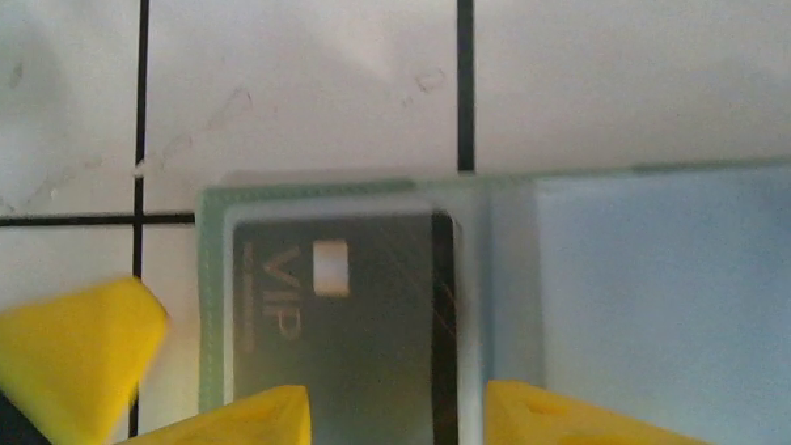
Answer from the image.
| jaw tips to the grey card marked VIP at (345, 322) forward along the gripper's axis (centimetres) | 2.0 |
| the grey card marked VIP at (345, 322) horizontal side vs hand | left |
